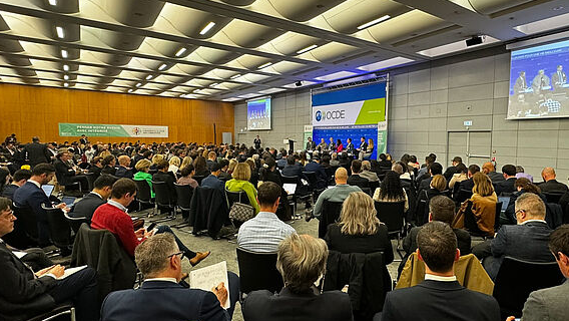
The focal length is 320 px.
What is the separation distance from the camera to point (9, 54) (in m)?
12.0

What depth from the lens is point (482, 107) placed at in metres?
9.51

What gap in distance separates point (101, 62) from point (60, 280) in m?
12.8

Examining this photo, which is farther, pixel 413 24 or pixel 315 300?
pixel 413 24

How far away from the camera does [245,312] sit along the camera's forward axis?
1.48 metres

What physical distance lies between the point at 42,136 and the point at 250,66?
1498 centimetres

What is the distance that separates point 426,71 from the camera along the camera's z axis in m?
11.4

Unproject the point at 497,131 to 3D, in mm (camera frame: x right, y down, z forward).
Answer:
(6561, -881, 9104)

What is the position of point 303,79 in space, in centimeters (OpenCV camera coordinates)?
(99, -383, 1524)

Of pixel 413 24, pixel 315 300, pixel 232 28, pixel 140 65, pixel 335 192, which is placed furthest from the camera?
pixel 140 65

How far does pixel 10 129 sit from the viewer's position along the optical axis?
20.0 m

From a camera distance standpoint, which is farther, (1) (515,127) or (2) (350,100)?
(2) (350,100)

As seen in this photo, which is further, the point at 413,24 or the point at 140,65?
the point at 140,65

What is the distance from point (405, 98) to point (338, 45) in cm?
378

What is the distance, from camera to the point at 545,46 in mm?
7656

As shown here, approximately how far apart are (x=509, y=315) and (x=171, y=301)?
2.34 m

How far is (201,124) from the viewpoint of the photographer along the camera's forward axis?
25.0 meters

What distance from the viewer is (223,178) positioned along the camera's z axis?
613 cm

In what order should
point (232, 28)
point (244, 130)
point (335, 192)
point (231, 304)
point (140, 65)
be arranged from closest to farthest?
point (231, 304) < point (335, 192) < point (232, 28) < point (140, 65) < point (244, 130)

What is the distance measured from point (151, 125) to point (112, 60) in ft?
35.6

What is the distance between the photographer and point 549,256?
2.10 meters

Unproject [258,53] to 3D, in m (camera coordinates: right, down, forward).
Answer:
(-0.73, -3.42, 10.46)

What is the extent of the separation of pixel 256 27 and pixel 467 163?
7911 mm
